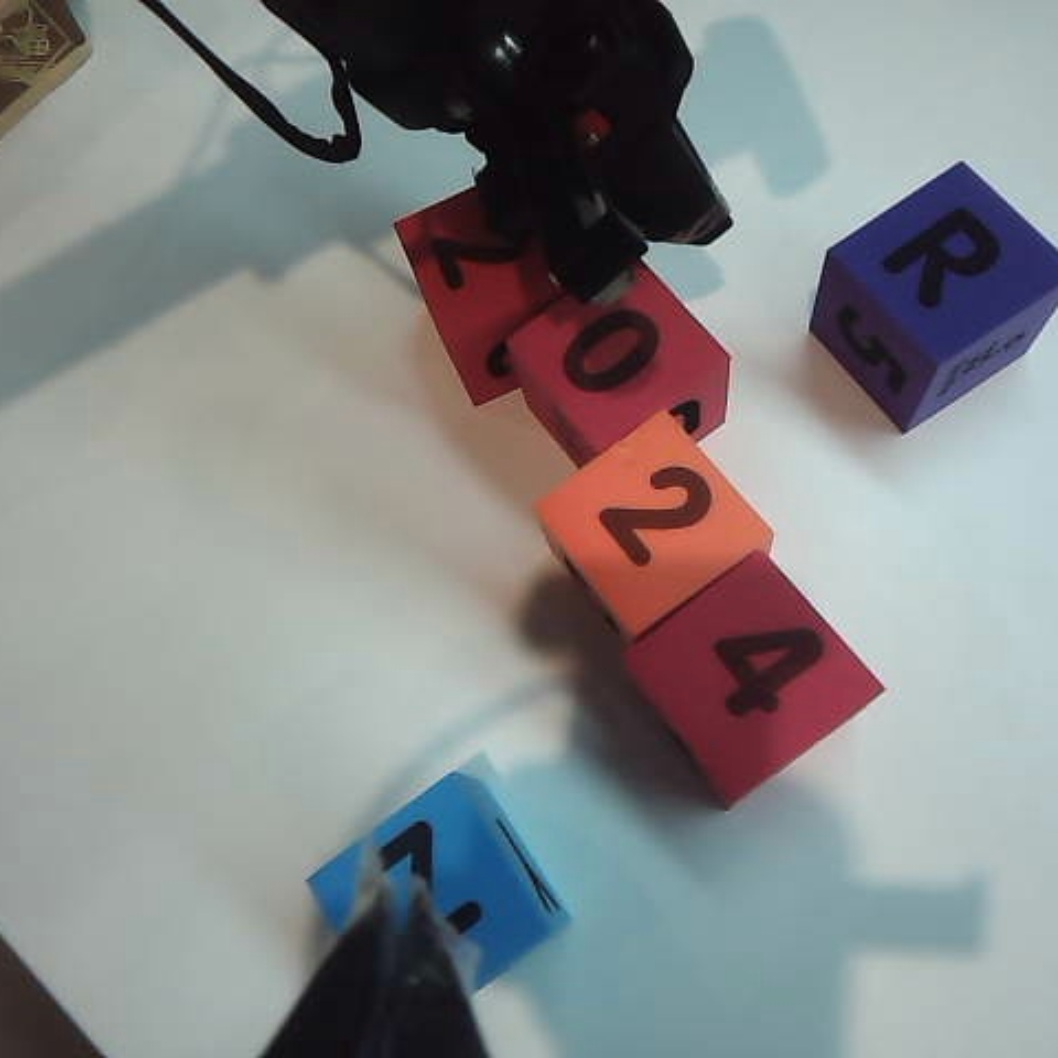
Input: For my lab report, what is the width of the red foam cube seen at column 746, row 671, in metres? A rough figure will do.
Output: Approximately 0.05 metres.
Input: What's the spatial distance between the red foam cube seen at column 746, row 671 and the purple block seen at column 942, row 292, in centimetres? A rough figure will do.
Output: Approximately 13 centimetres.
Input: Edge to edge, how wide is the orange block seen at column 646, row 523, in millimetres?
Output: Approximately 51 millimetres.
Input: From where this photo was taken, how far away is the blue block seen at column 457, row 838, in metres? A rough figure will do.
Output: Approximately 0.27 metres.
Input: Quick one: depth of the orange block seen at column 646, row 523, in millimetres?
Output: Approximately 290 millimetres.
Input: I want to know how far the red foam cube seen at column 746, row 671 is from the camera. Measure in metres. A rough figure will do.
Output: Approximately 0.27 metres.
